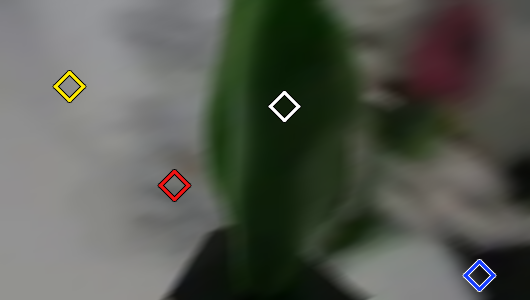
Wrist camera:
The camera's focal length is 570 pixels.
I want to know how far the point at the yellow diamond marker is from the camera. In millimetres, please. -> 604 mm.
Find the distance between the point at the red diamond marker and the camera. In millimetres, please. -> 552 mm.
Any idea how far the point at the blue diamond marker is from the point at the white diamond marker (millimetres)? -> 514 mm.
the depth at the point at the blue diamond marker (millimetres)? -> 539 mm.
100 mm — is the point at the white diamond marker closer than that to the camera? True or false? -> True.
